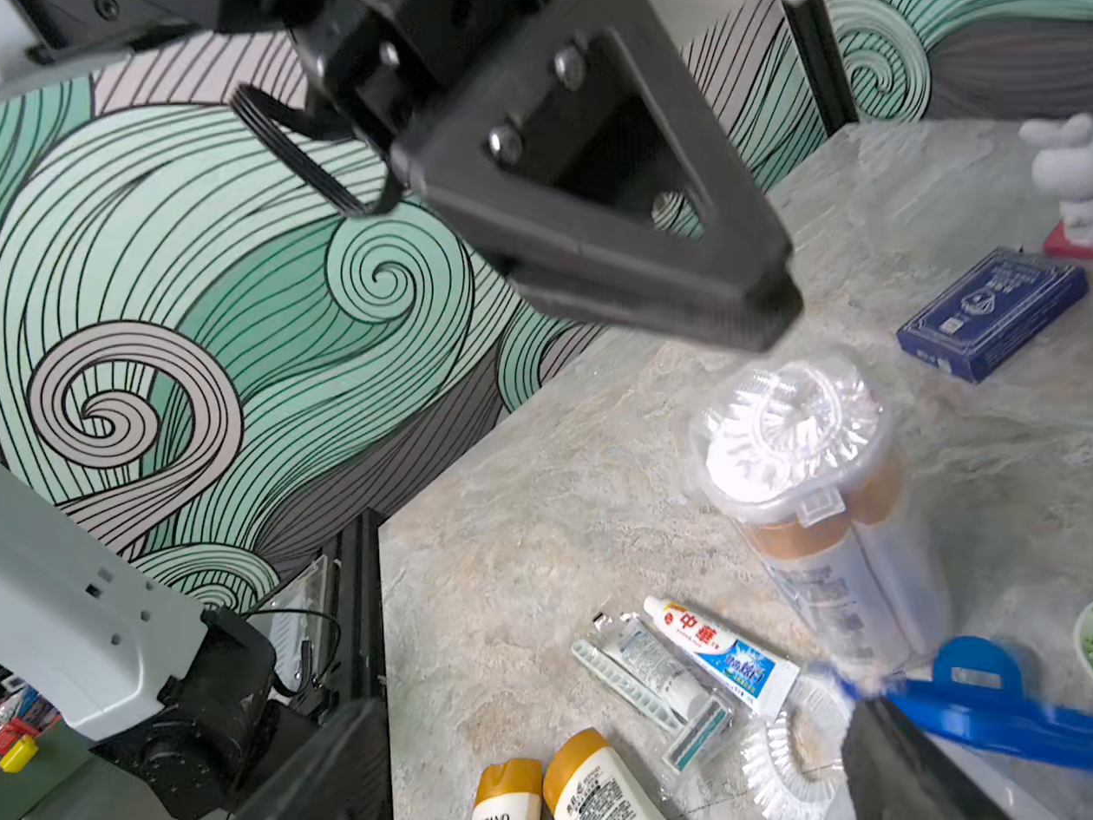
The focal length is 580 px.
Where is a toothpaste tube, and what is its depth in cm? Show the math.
Position in the image: (718, 650)
Endpoints: (650, 620), (787, 696)
Apparent size = √((787 − 650)² + (696 − 620)²) = 157 px
Real size ≈ 8.8 cm
Distance from the camera = focal length × real size ÷ apparent size = 580 × 8.8 ÷ 157 = 32.5 cm
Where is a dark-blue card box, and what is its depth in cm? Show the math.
Position in the image: (993, 324)
Endpoints: (964, 274), (1023, 345)
Apparent size = √((1023 − 964)² + (345 − 274)²) = 92 px
Real size ≈ 6.3 cm
Distance from the camera = focal length × real size ÷ apparent size = 580 × 6.3 ÷ 92 = 39.7 cm
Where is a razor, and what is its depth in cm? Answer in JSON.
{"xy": [656, 686], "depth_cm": 33.0}
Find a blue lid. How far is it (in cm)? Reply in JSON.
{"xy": [1016, 711], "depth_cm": 22.7}
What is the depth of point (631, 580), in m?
0.41
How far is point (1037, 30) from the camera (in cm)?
46.9
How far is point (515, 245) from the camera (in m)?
0.14
